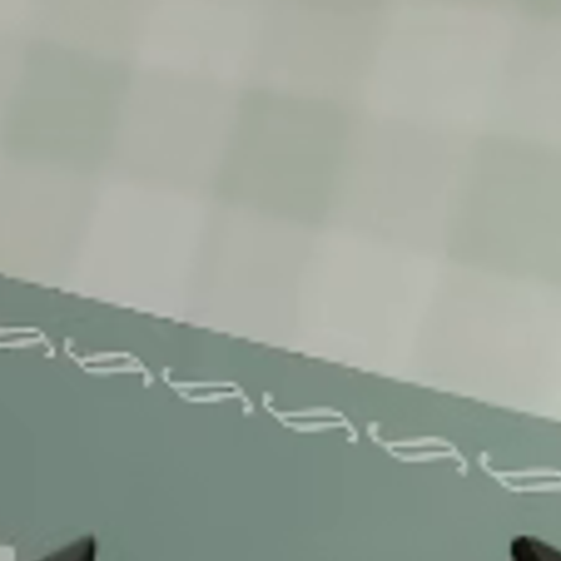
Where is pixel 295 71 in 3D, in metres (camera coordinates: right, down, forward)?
(0.005, -0.066, 0.367)

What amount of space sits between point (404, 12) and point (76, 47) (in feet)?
0.358

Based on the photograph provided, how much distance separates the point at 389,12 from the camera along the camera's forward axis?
36.2 centimetres

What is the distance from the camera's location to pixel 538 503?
1.087ft

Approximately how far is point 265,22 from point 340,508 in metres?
0.157

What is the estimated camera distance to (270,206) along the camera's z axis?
36.3cm

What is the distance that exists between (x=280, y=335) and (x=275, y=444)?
0.112 feet

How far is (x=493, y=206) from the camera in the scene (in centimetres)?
34.6

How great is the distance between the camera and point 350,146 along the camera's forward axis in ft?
1.179

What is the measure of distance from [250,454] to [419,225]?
0.088 metres

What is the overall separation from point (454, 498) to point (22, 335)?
151 millimetres

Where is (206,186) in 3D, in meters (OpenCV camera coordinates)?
(-0.024, -0.030, 0.369)

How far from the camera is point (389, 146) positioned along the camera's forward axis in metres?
0.356

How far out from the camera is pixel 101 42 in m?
0.383

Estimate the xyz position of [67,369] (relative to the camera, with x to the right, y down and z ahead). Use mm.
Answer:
(-70, 29, 372)

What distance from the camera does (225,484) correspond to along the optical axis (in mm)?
355

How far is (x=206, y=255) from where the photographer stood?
36.6 centimetres
